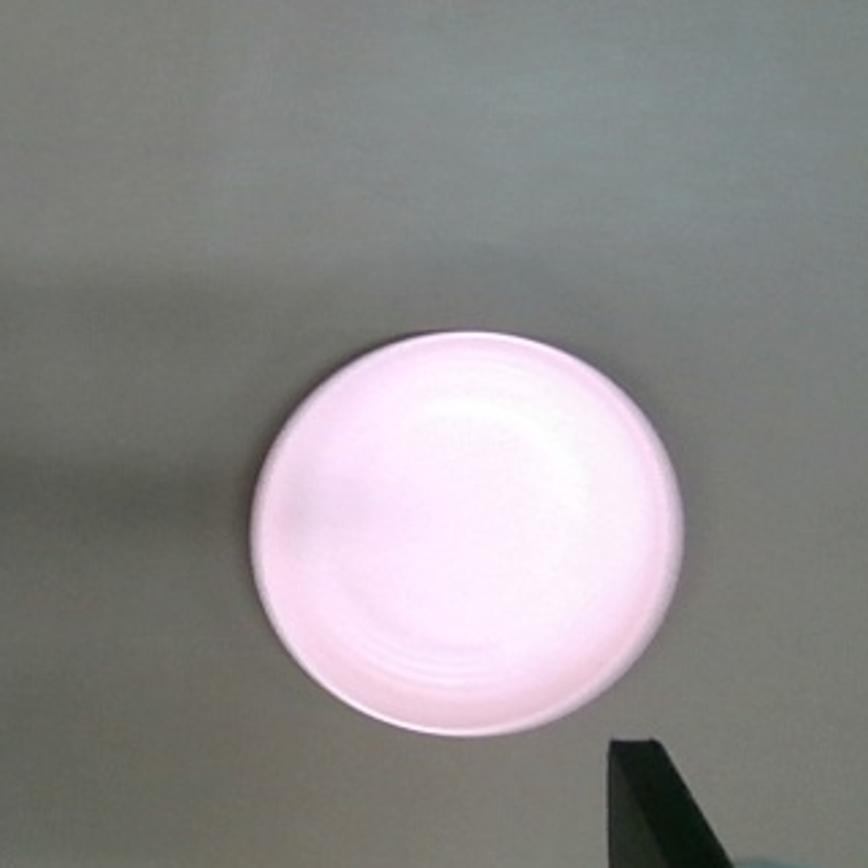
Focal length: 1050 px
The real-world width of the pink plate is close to 201 mm.
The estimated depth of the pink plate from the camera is 508 mm.
